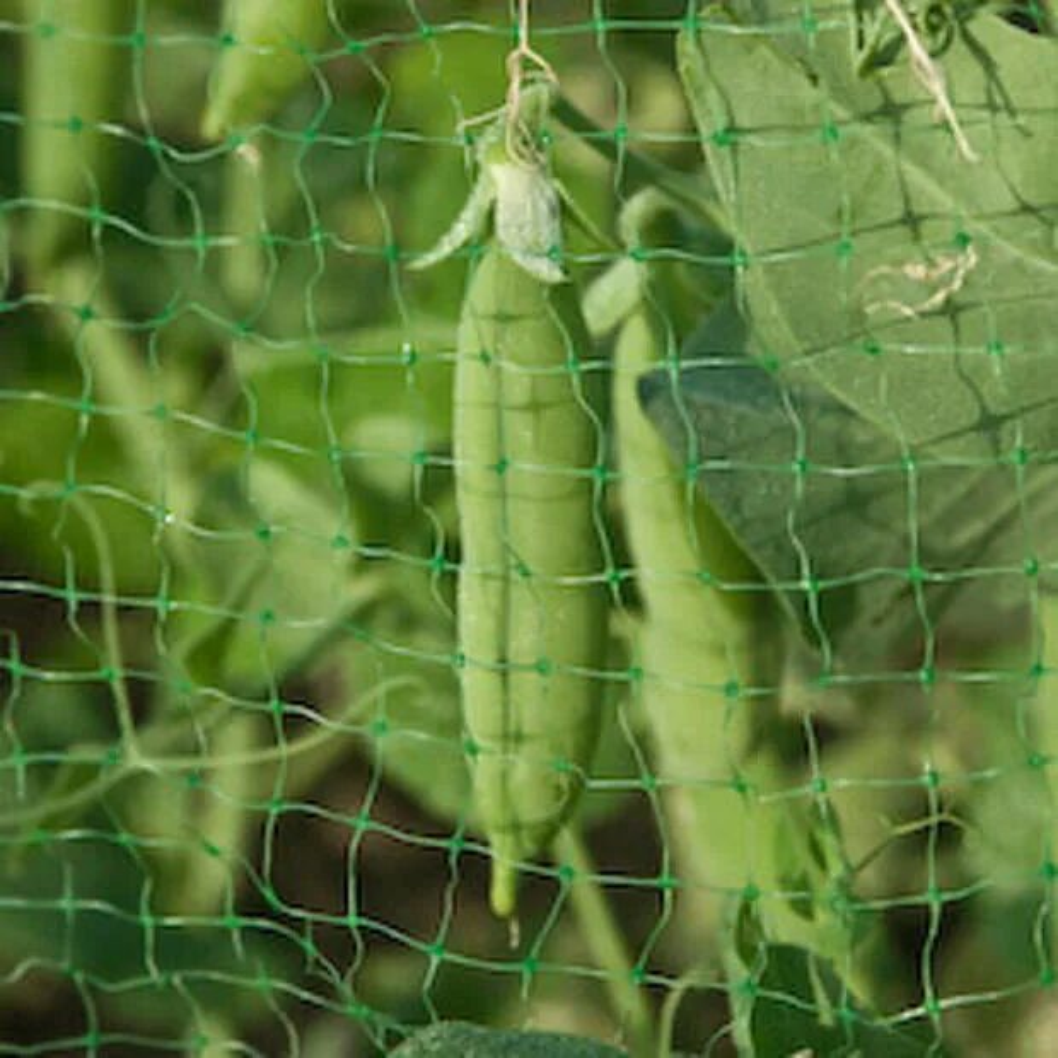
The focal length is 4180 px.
Check the length of the large pea pod at (526, 560).
~0.081 m

Is the green stem at (127, 396) farther from the camera than the small leaf at (499, 1045), or is it the other way around?
The green stem

Depth to the pea plant stem at (606, 942), please.
~0.620 m

How about the large pea pod at (526, 560), does it exceed 0.04 m across?
No

Edge to edge, how wide is the pea plant stem at (606, 942)?
~0.005 m

Give me the range from the camera to the large pea pod at (526, 560).
~0.521 m

